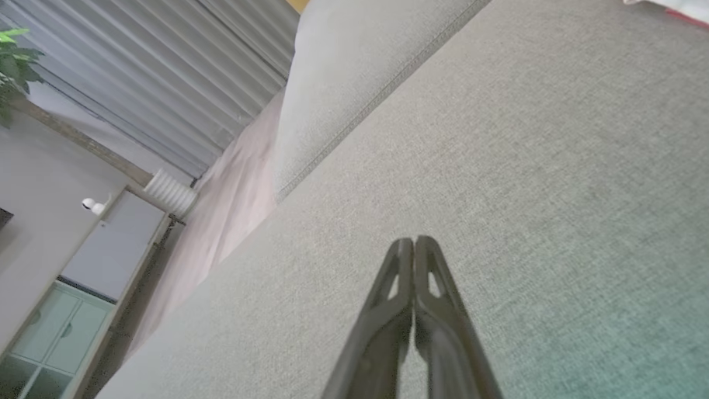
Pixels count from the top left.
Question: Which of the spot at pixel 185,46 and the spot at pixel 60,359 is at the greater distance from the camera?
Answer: spot at pixel 185,46

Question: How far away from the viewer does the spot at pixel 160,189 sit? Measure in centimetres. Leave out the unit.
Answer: 323

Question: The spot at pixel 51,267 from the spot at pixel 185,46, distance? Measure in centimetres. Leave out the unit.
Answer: 197

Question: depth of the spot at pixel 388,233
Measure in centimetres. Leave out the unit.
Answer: 22

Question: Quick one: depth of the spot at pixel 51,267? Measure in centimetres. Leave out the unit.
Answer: 249

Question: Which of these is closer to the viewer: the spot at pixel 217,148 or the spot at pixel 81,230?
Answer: spot at pixel 81,230

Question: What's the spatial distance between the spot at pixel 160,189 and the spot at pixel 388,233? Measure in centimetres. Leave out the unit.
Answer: 337

